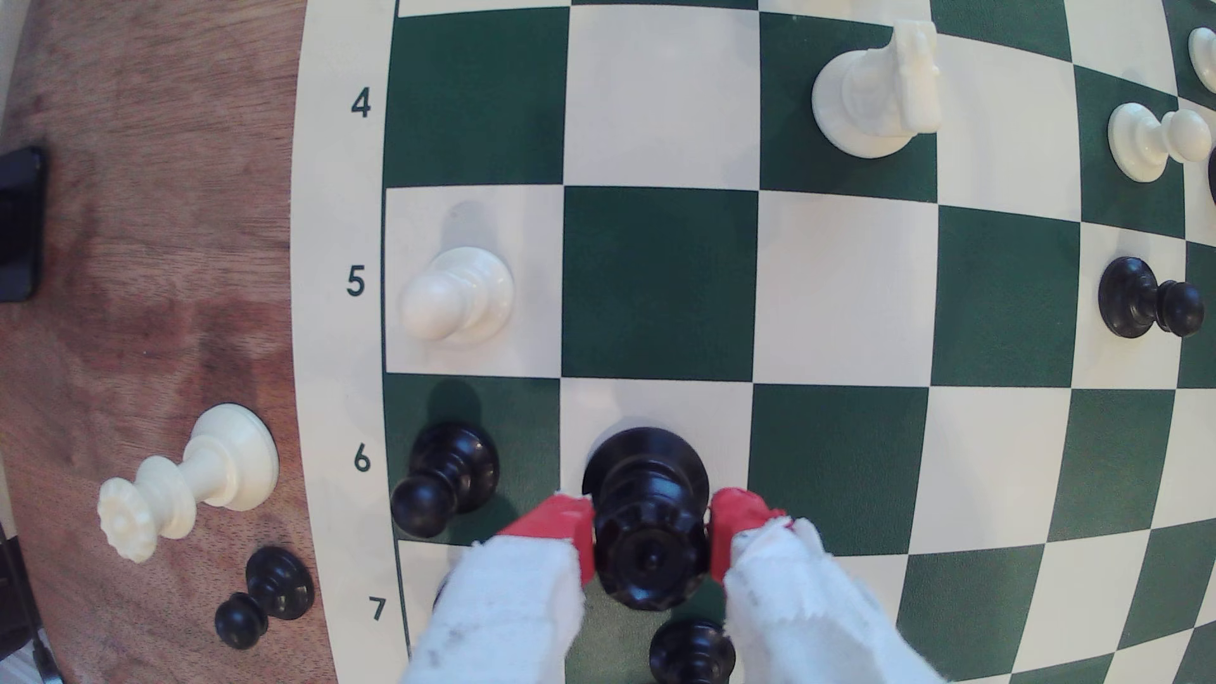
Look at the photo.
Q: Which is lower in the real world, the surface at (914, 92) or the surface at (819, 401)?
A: The surface at (819, 401).
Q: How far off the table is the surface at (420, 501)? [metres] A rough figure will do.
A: 0.03 meters.
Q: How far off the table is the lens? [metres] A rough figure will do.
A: 0.15 meters.
